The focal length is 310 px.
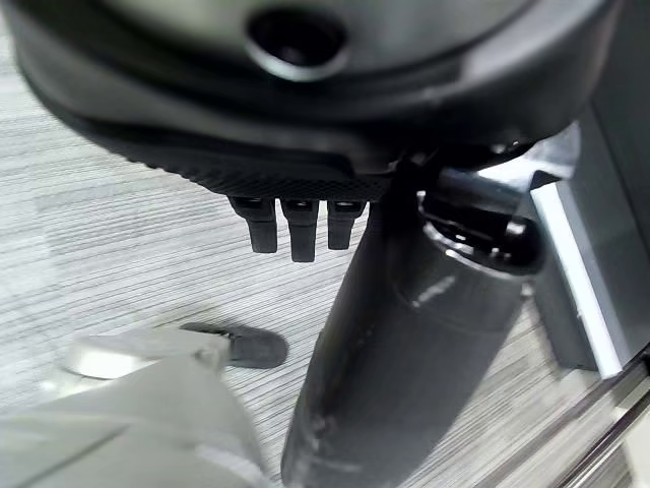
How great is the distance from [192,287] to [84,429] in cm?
41.8

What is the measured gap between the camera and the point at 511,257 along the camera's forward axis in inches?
2.44

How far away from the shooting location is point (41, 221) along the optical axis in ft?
1.563

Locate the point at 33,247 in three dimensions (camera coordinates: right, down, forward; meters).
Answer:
(-0.465, -0.011, 0.467)

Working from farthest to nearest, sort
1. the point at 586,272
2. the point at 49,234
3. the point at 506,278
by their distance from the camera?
the point at 586,272 → the point at 49,234 → the point at 506,278

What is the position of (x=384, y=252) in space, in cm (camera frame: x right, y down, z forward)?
(1.0, -0.1, 6.8)

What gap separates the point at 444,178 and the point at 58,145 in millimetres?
672

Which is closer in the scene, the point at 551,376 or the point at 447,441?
the point at 447,441

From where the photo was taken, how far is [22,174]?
1.575 feet

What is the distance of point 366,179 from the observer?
0.219 feet

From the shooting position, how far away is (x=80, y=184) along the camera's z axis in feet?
1.647

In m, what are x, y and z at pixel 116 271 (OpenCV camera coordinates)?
(-0.356, 0.027, 0.495)

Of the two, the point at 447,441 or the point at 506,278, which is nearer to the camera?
the point at 506,278

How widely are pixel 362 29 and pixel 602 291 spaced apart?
0.885 metres

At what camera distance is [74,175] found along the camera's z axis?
0.502m

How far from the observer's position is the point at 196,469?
0.132 meters

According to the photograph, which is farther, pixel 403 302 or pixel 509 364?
pixel 509 364

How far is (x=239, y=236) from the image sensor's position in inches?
22.54

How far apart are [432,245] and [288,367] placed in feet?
1.888

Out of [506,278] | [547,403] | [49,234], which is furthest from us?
[547,403]

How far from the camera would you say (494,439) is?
730 mm

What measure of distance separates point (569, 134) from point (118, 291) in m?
0.591

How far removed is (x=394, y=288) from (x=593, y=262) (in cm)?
83.9
